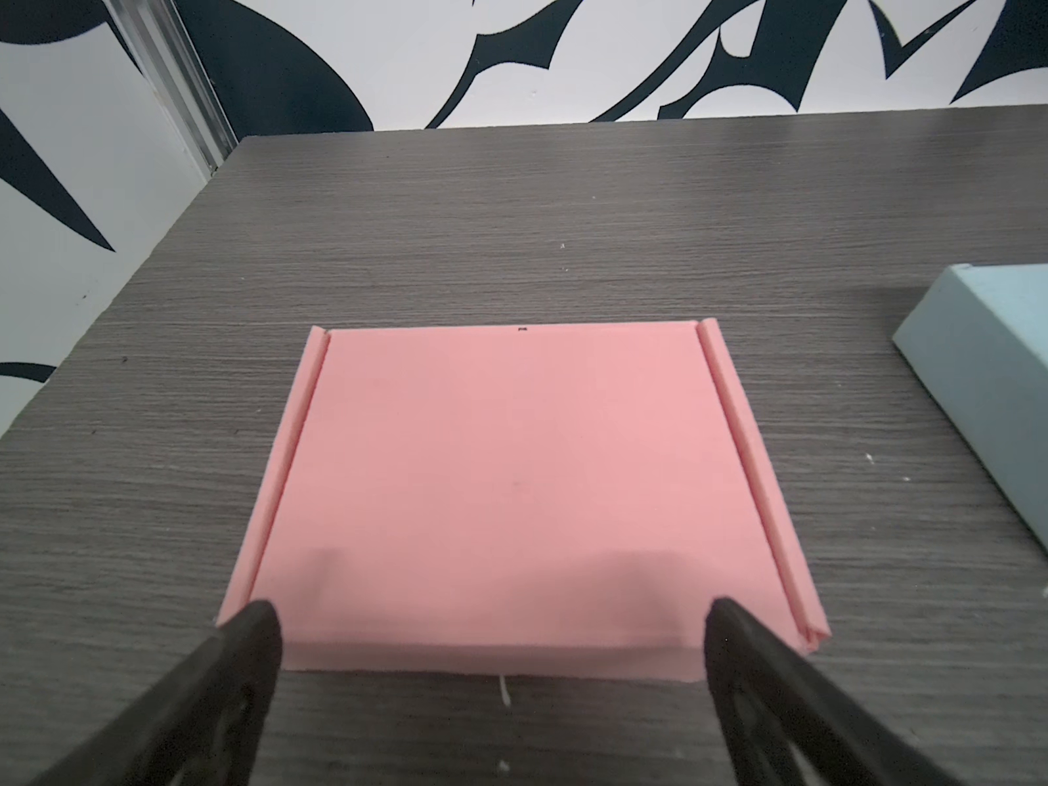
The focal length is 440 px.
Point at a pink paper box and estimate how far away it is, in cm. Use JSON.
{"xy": [521, 496], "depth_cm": 13.1}
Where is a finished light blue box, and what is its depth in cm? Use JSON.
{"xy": [998, 340], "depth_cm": 15.7}
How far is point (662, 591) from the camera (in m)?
0.114
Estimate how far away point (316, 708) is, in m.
0.138
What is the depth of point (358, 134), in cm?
38.9
